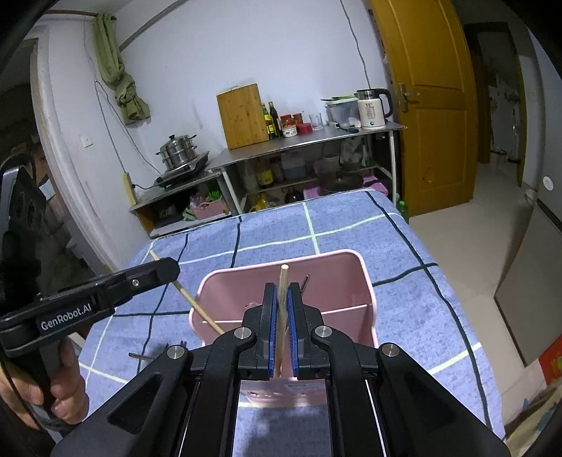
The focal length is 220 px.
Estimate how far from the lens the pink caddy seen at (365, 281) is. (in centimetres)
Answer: 15.2 centimetres
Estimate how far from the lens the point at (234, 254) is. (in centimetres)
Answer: 45.0 centimetres
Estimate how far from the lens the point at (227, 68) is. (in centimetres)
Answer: 116.0 centimetres
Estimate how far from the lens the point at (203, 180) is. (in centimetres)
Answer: 115.1 centimetres
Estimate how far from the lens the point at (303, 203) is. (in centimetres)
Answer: 52.7 centimetres
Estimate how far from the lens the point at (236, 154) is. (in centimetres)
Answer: 125.5 centimetres
